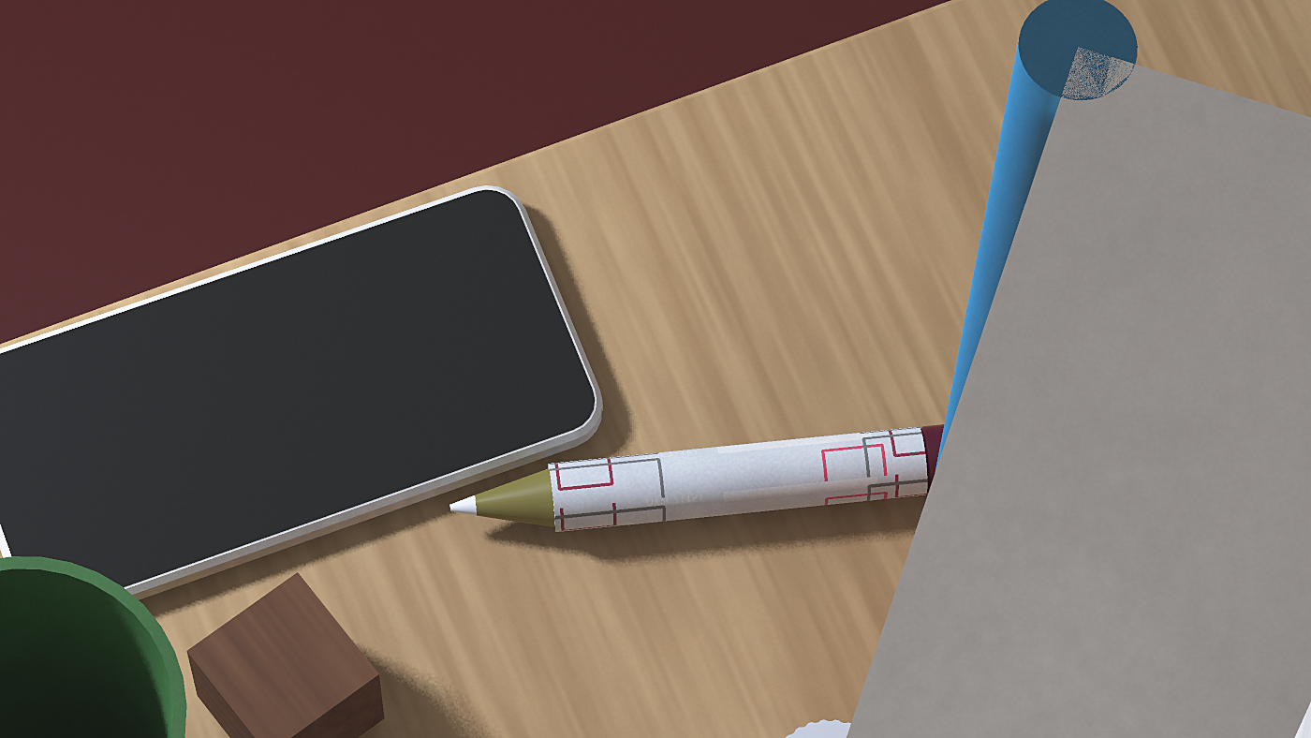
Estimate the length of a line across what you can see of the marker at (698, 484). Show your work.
Physical span ≈ 1.7 cm
Edge pixels: (695, 448), (702, 517)
Span in the image = sqrt((702 - 695)^2 + (517 - 448)^2) = 69 px
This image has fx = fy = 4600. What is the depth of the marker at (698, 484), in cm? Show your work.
Depth = focal length * physical span / span in the image = 4600 * 1.7 / 69 = 113.3 cm
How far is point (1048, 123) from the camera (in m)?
0.687
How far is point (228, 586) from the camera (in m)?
1.150
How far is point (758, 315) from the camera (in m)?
1.181
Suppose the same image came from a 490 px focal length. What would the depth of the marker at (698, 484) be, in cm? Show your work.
Depth = focal length * physical span / span in the image = 490 * 1.7 / 69 = 12.1 cm
